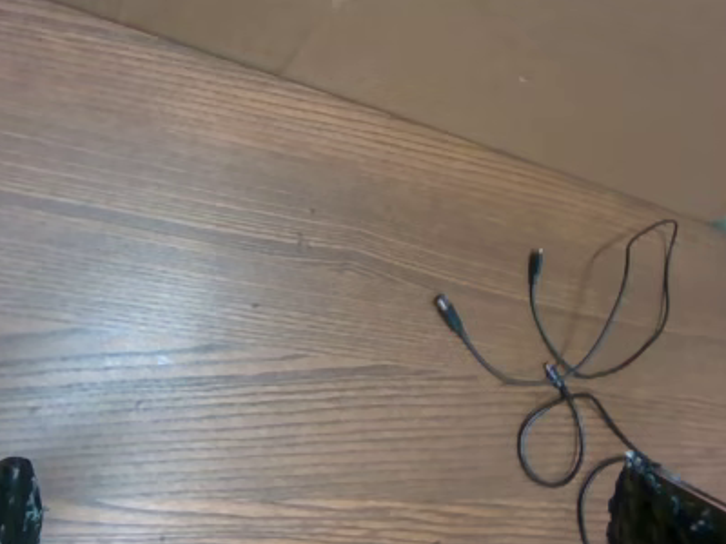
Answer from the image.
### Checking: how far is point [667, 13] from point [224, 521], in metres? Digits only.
0.521

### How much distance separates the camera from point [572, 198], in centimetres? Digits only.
73.4

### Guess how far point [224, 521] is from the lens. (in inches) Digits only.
17.5

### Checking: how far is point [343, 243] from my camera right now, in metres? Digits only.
0.553

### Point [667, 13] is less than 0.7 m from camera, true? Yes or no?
yes

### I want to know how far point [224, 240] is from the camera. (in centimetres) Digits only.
49.3

